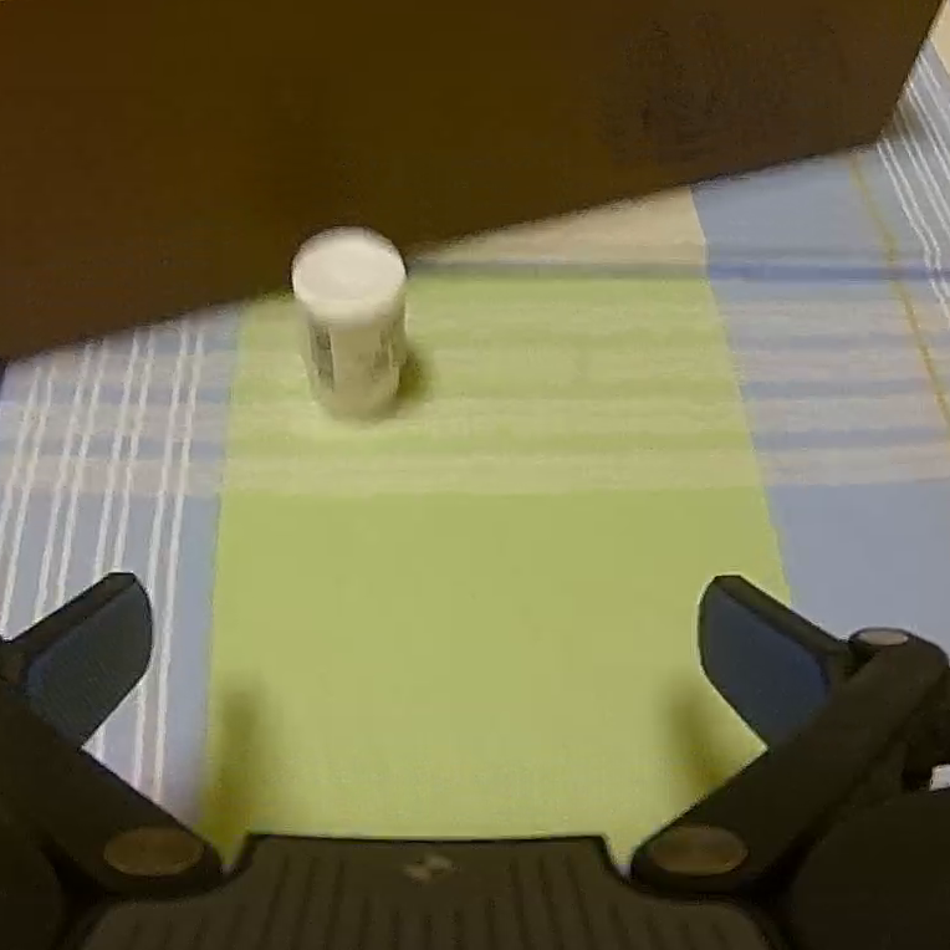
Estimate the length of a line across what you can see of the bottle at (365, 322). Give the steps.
Real span ≈ 2.4 cm
Endpoints: (305, 331), (405, 317)
Span in pixels = √((405 - 305)² + (331 - 317)²) = 101 px
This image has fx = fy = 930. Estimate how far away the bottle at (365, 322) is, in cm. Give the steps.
Distance from the camera = focal length × real span / span in pixels = 930 × 2.4 / 101 = 22.1 cm
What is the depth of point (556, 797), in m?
0.199
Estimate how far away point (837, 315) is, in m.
0.284
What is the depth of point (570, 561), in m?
0.234
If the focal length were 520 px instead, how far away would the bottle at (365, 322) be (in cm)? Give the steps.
Distance from the camera = focal length × real span / span in pixels = 520 × 2.4 / 101 = 12.4 cm
